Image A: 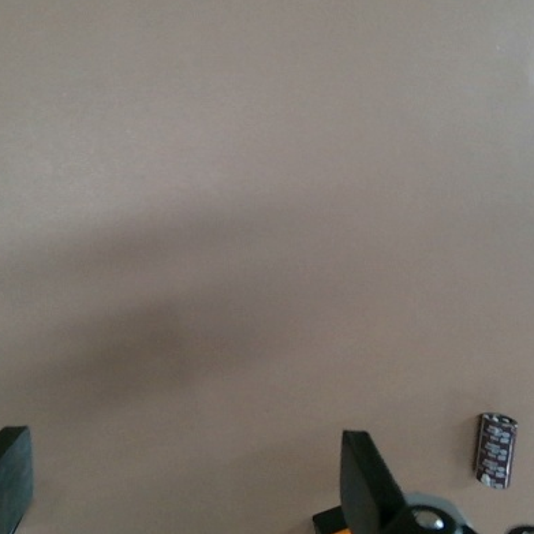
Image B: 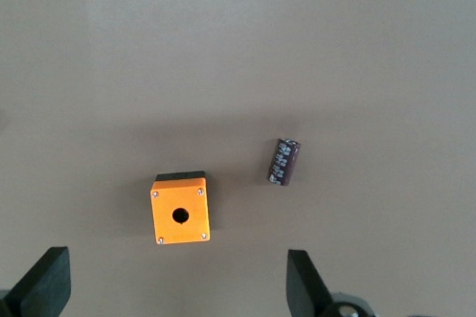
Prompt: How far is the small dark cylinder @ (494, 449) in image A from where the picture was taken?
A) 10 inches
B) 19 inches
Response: B)

